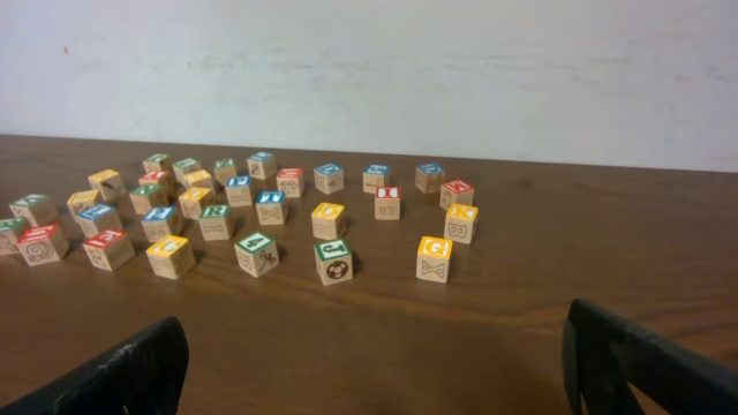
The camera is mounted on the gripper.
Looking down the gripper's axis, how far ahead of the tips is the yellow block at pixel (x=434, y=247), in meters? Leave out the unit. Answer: 0.24
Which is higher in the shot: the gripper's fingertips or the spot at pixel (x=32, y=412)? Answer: the gripper's fingertips
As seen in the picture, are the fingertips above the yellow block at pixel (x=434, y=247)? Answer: no
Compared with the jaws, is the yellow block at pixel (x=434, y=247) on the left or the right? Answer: right
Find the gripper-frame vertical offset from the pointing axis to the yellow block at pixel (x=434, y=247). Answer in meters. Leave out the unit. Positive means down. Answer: 0.11
